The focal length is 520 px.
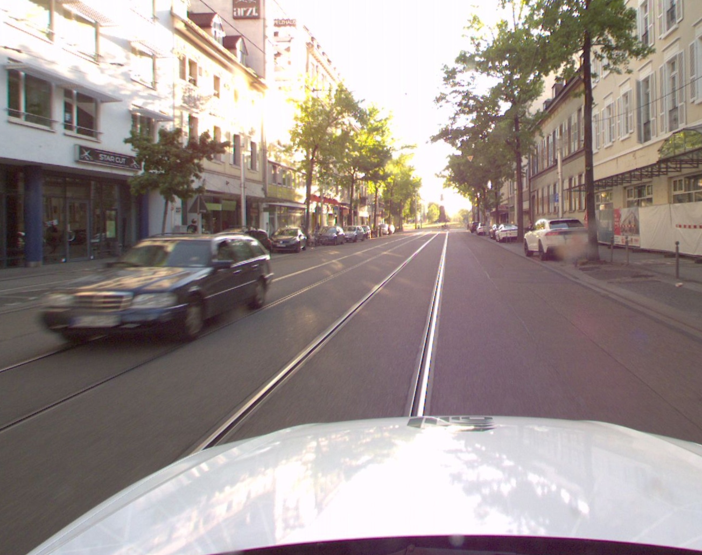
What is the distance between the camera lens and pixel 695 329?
686 cm

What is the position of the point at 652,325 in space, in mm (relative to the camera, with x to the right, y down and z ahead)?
(4475, 737, 7188)

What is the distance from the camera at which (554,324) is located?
7560mm

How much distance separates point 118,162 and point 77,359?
1843cm

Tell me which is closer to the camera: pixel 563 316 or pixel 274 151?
pixel 563 316

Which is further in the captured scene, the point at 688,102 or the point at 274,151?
the point at 274,151

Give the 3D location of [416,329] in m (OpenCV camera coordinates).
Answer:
(1.01, 0.73, 7.64)

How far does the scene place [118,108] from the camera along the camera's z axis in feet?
77.1

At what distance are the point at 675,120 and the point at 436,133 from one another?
1949 centimetres

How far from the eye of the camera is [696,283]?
11.0 metres

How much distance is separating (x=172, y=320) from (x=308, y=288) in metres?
5.86

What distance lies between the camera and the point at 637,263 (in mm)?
15898

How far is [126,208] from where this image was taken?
1082 inches

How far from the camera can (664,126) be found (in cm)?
1939

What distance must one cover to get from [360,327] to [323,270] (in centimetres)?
1031

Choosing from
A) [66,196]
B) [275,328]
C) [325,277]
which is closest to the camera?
[275,328]

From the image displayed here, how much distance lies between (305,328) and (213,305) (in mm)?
1418

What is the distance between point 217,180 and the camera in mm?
32626

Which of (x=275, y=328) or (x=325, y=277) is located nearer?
(x=275, y=328)

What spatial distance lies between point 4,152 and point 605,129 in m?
27.1

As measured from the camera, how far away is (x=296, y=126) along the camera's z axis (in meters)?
34.7

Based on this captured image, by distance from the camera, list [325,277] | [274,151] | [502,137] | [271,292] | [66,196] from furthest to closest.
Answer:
[274,151] → [502,137] → [66,196] → [325,277] → [271,292]

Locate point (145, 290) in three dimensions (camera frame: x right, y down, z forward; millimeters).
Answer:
(-2644, 136, 7642)
